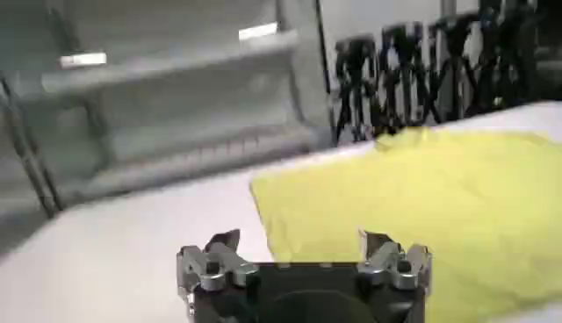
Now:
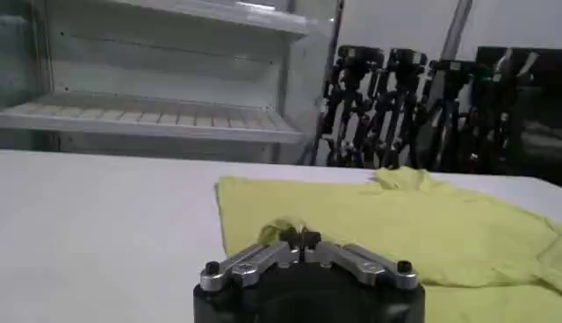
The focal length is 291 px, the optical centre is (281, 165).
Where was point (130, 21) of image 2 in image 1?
[158, 84]
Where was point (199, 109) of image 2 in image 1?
[231, 136]
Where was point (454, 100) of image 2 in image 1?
[462, 54]
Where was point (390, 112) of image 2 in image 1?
[400, 86]
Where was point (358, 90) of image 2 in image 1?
[363, 77]
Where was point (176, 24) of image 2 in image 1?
[193, 73]
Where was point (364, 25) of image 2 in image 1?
[354, 15]
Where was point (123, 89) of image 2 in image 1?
[167, 140]
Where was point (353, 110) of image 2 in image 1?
[364, 95]
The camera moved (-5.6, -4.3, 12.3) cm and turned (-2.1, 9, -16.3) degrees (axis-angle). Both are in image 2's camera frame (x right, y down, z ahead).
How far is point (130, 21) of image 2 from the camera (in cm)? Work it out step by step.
In image 1: (158, 84)
Lens distortion: small
Corrected for the turn = (158, 84) rotated by (2.1, -9, 16.3) degrees = (131, 25)
Shift in y = 25 - 21 = 4 px, too small to triangulate
Depth ≈ 108.6 cm
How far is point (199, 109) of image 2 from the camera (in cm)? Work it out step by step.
In image 1: (231, 136)
Lens distortion: small
Corrected for the turn = (231, 136) rotated by (2.1, -9, 16.3) degrees = (195, 104)
Shift in y = 104 - 109 = -5 px, too small to triangulate
Depth ≈ 116.3 cm
